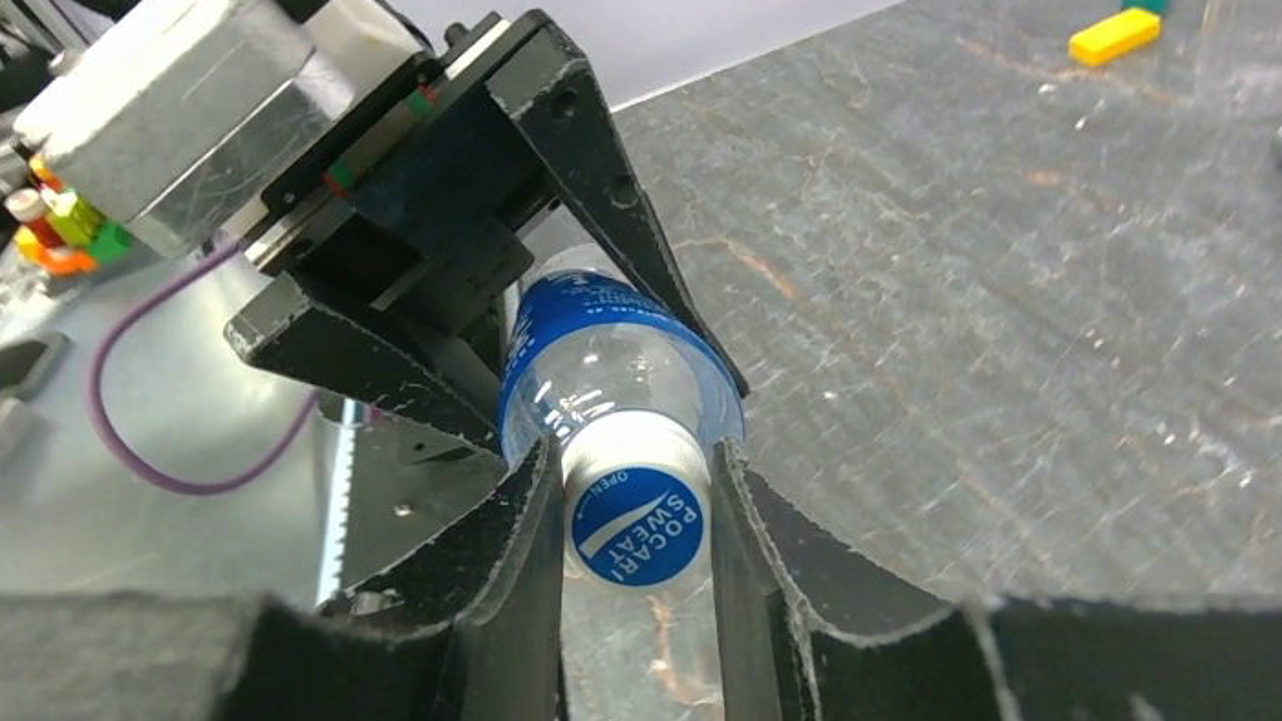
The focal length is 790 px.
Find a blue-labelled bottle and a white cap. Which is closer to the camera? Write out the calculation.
Blue-labelled bottle: pixel (617, 385), depth ~ 17.2 cm
White cap: pixel (633, 460), depth ~ 14.2 cm
Comparison: 14.2 < 17.2
Closer to the camera: white cap
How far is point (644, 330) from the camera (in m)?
0.185
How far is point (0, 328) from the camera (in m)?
0.739
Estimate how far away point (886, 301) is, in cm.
44.5
